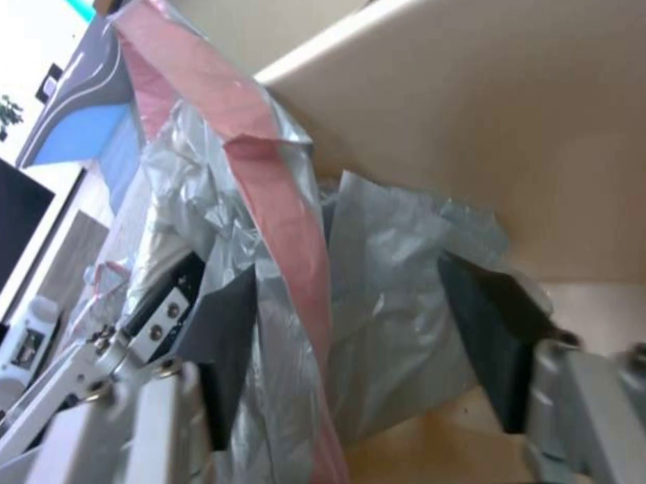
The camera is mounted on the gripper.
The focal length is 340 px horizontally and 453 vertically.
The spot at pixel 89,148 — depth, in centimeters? approximately 508.5 centimeters
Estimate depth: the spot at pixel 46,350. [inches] approximately 81.2 inches
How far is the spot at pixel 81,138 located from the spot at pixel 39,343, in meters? approximately 3.840 meters
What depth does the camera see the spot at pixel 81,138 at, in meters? approximately 5.006 meters
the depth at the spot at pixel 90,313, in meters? approximately 0.838 meters
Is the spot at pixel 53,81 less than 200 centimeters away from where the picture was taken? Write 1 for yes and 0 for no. 0
